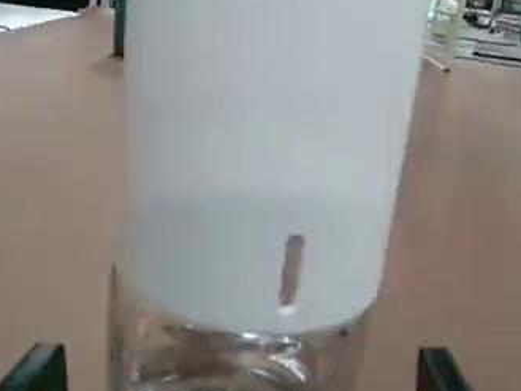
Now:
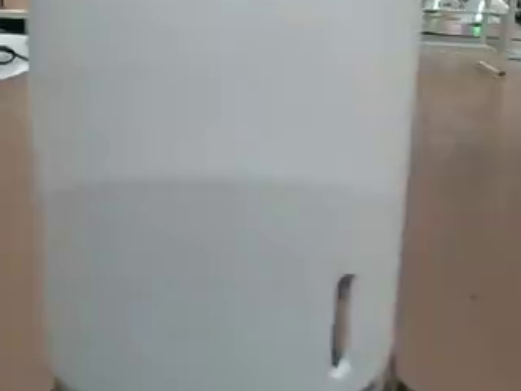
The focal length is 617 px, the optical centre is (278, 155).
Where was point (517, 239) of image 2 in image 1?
[445, 223]
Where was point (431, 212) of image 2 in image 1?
hidden
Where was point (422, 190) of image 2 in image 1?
hidden
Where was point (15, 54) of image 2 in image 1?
out of view
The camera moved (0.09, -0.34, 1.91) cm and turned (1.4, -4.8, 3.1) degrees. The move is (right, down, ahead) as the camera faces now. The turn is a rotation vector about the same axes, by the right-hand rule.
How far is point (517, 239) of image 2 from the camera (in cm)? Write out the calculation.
Same point in image 1: (445, 223)
Lens distortion: small
With the camera's turn undone = (445, 223) rotated by (-1.4, 4.8, -3.1) degrees = (506, 230)
Parallax in x = 506 - 517 = -11 px
Pixels from centre = 506 - 278 = 228 px
Depth = (focal length * move right - pixels from centre * move ahead) / parallax = (617 * 0.09 - 228 * 1.91) / (-11) = (55.53 - 435.48) / (-11) = -379.95 / (-11) = 34.5 cm
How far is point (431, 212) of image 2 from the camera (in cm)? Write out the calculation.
Same point in image 1: hidden, so can't triangulate
Depth by eye ~ 38.1 cm
